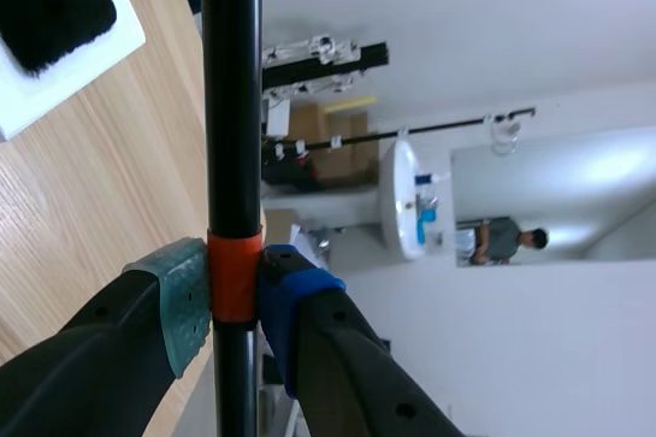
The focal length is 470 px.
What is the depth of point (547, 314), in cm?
202.8
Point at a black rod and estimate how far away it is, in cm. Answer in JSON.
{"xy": [232, 105], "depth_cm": 9.4}
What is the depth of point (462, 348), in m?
2.100
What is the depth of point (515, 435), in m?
1.912
